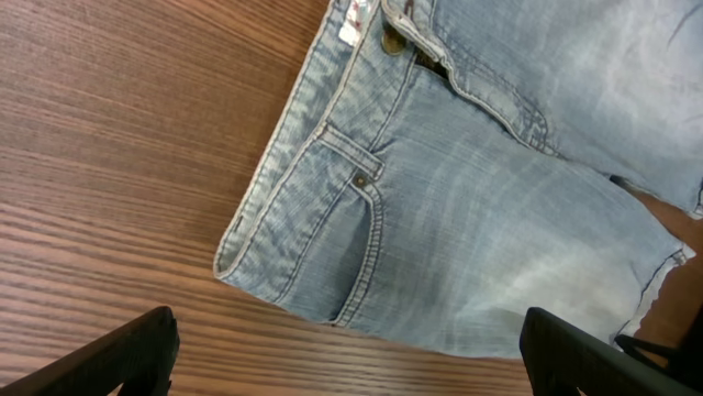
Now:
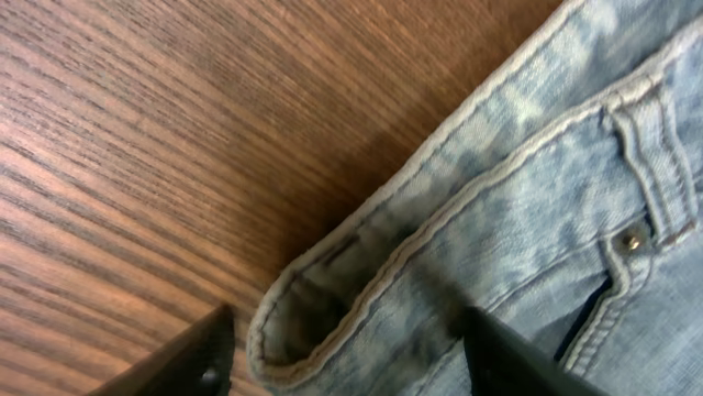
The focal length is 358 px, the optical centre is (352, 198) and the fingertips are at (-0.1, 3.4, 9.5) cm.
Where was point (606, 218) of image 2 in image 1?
[342, 175]
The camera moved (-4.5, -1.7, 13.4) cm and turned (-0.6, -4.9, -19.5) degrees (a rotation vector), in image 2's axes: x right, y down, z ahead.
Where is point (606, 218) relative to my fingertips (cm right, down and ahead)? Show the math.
Match in image 1: (342, 175)
Lens distortion: small
Corrected for the turn = (342, 175) rotated by (0.6, 4.9, 19.5) degrees = (381, 174)
Parallax in x = 381 - 606 = -225 px
Pixels from centre = 381 - 352 = 29 px
Depth = (focal length * move right - pixels from centre * move ahead) / parallax = (358 * (-4.5) - 29 * 13.4) / (-225) = (-1611 - 388.6) / (-225) = -1999.6 / (-225) = 8.9 cm
Right of the camera = (x - centre x) * depth / focal length = (606 - 352) * 8.9 / 358 = 6.3 cm
Down from the camera = (y - centre y) * depth / focal length = (218 - 198) * 8.9 / 358 = 0.5 cm
From the fingertips = (right, down, depth) - fingertips = (6.3, 0.5, 8.9) - (-0.1, 3.4, 9.5) = (6.4, -2.9, -0.6) cm
Between the fingers? no
